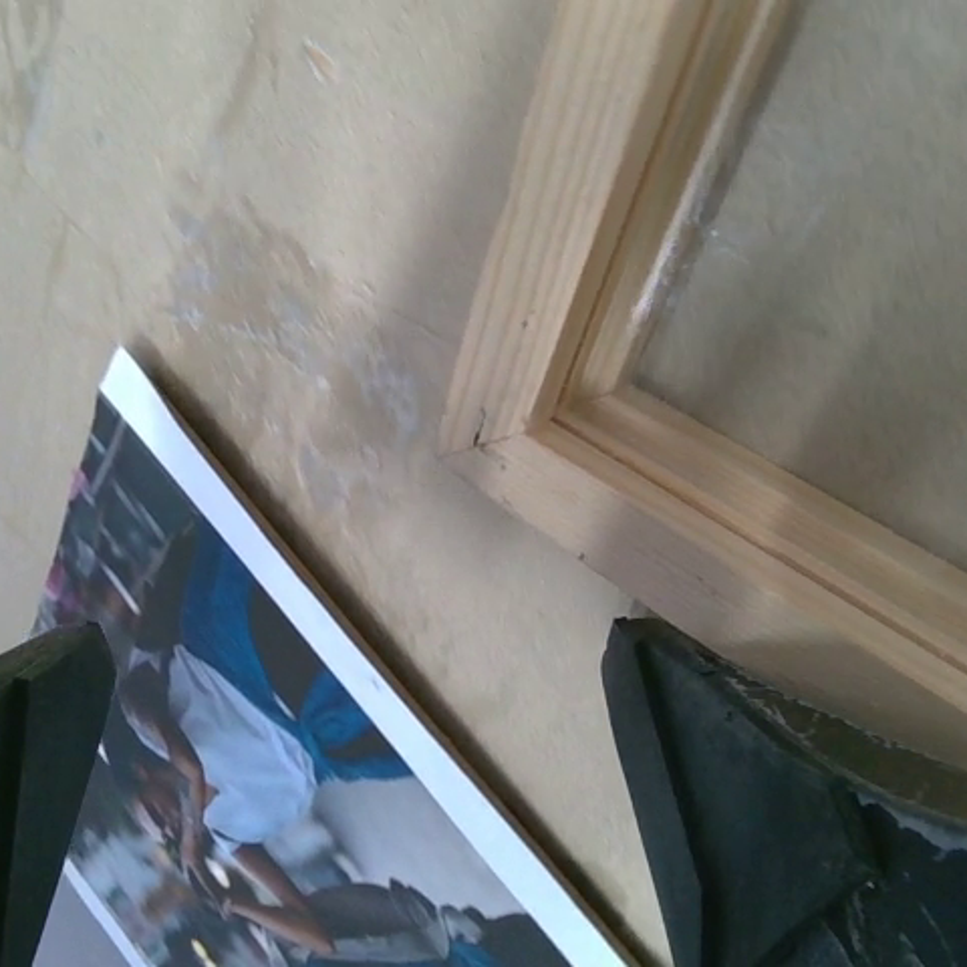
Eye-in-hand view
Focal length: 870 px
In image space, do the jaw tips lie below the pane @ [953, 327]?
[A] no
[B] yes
[B]
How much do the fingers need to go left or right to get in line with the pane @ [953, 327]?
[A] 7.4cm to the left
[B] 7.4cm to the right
[B]
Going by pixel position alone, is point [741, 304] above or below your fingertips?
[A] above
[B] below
[A]
